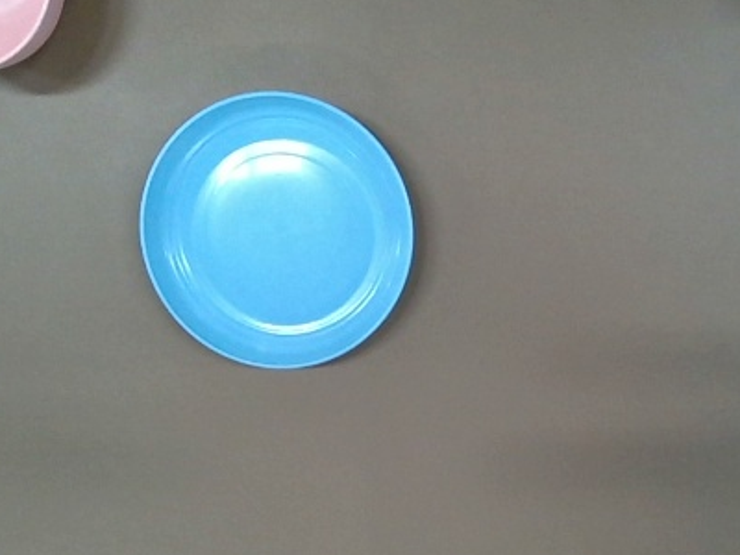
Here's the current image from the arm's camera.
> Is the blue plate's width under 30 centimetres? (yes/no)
yes
